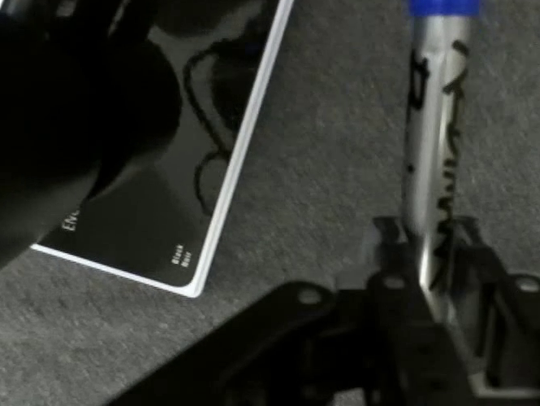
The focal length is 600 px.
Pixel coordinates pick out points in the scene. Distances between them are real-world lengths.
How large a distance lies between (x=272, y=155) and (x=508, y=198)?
103 millimetres

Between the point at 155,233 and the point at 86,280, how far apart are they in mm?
47

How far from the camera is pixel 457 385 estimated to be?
86 millimetres

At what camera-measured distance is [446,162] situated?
0.151 metres

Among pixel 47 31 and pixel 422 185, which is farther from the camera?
pixel 47 31

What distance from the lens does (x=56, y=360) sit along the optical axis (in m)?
0.278

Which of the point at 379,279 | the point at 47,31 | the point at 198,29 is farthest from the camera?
the point at 198,29

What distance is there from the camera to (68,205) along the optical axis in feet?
0.618

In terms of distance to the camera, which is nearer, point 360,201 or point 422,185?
point 422,185

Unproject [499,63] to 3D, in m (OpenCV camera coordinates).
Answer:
(0.093, -0.056, 0.233)

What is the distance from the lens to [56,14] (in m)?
0.205

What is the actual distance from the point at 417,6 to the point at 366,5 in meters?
0.088

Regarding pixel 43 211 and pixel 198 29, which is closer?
pixel 43 211

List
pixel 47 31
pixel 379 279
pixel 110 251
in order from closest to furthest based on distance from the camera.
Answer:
pixel 379 279 < pixel 47 31 < pixel 110 251

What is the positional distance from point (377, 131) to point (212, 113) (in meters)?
0.068

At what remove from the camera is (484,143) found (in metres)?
0.242

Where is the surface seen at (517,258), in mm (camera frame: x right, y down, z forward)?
(109, 24, 255)

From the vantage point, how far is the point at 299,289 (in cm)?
11.9

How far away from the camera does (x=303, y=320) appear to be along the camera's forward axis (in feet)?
0.363

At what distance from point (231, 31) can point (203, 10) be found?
1.3 cm

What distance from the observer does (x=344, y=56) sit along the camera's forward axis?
23.6cm

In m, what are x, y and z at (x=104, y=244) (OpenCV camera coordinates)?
(-0.066, 0.017, 0.246)

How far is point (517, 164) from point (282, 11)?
0.383ft
